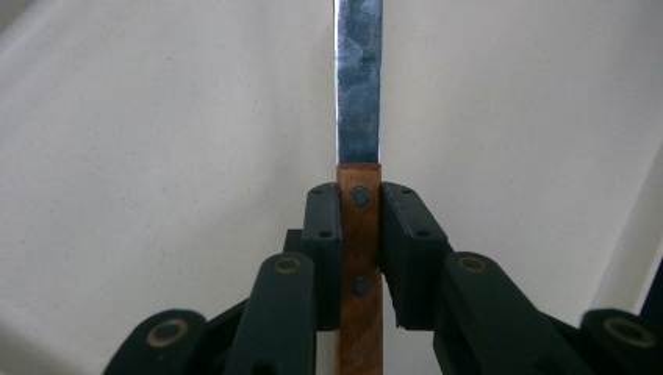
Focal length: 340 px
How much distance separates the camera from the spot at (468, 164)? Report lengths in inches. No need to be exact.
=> 6 in
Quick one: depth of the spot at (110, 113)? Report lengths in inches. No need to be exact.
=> 5 in
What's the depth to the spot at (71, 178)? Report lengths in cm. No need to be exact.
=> 12 cm
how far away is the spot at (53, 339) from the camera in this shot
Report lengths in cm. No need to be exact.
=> 11 cm
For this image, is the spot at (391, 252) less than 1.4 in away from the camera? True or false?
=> false
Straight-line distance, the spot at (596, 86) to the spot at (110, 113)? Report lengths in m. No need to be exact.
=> 0.22 m
